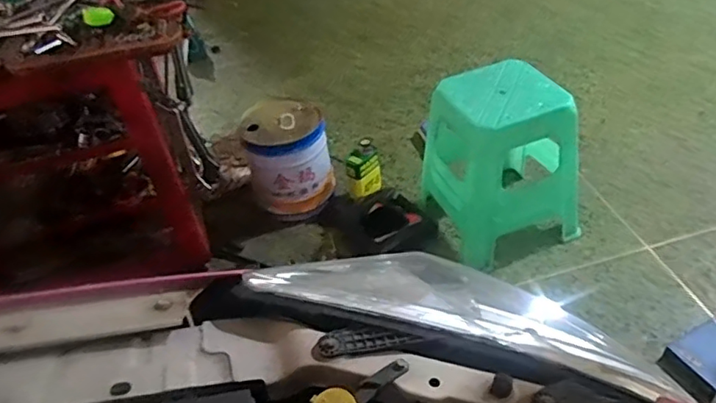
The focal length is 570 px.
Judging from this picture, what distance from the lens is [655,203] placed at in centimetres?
175.7

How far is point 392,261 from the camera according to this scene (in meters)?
0.727

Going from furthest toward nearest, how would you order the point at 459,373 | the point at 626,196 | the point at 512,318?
the point at 626,196, the point at 512,318, the point at 459,373

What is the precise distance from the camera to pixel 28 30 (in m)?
1.215

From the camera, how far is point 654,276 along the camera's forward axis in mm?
1553

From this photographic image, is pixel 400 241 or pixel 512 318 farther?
pixel 400 241

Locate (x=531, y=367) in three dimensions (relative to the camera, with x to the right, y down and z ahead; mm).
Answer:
(191, 182, 628)

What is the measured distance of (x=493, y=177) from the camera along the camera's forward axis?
1.538m

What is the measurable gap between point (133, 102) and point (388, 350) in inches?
39.72

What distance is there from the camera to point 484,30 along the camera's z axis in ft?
8.457

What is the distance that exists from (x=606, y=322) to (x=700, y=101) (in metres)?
1.093

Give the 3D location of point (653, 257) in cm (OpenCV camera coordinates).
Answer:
(82.4, 15.7, 159.5)

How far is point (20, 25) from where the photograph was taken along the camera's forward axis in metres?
1.244

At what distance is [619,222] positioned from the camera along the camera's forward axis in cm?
170.7

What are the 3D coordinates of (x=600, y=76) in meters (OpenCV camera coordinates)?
(0.965, -0.497, 2.276)

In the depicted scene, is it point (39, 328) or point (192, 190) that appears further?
point (192, 190)

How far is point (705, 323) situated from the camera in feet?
4.558

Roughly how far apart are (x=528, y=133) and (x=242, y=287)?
99.4cm

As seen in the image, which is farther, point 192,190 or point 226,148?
point 226,148

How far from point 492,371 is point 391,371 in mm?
117

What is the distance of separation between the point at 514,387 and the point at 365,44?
2.220 m

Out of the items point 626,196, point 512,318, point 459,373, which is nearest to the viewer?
point 459,373

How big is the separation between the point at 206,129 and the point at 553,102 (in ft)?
4.780
